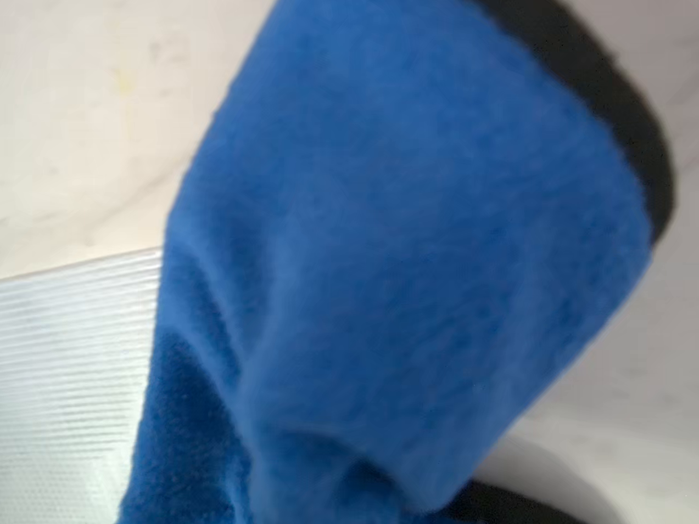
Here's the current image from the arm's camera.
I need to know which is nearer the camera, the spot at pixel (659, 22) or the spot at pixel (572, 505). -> The spot at pixel (659, 22), I think.
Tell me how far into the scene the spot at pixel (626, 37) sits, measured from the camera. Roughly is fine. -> Roughly 8 centimeters.
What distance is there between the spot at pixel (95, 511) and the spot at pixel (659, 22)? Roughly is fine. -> Estimated: 22 centimeters.
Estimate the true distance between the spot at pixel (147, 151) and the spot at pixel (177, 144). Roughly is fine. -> 1 centimeter or so.
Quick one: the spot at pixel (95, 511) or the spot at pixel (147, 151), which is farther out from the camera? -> The spot at pixel (95, 511) is farther.
